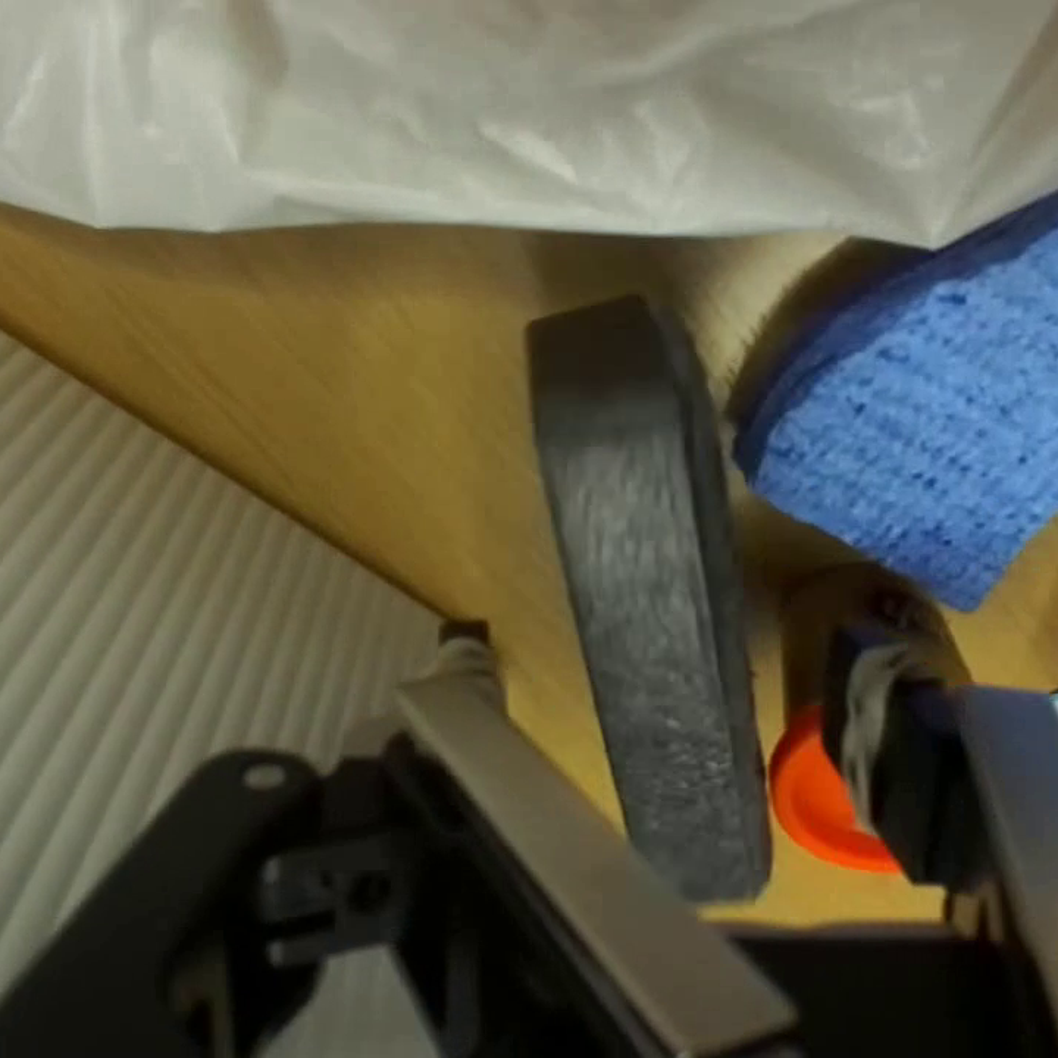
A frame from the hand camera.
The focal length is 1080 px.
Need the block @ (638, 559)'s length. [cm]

Best guess, 11 cm.

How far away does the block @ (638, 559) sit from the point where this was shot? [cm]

The block @ (638, 559) sits about 17 cm away.

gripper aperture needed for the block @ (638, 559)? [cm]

It's about 3 cm across.

